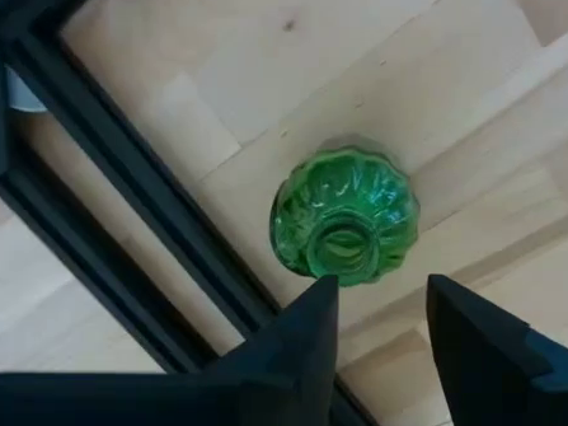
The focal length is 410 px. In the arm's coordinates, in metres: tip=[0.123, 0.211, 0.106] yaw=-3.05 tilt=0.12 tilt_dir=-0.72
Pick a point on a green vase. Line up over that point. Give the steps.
Green vase: at (343, 223)
Where the gripper would land: (380, 229)
Error right in the picture ~ -0.015 m
Error up in the picture ~ 0.004 m
Picture right, in the arm's axes = (cos(yaw), sin(yaw)) = (cos(-3.05), sin(-3.05)) = (-0.996, -0.091)
Picture up, in the arm's axes = (-sin(yaw), cos(yaw)) = (0.091, -0.996)
Move = error right * picture right + error up * picture up = -0.015 * (-0.996, -0.091) + 0.004 * (0.091, -0.996) = (0.015, -0.003) m
Goal = tip + move = (0.123, 0.211) + (0.015, -0.003) = (0.138, 0.208) m
Distance to move = sqrt(0.015**2 + (-0.003)**2) = 0.015 m
Already lined up (within 0.02 m)? 0.015 < 0.02, so yes
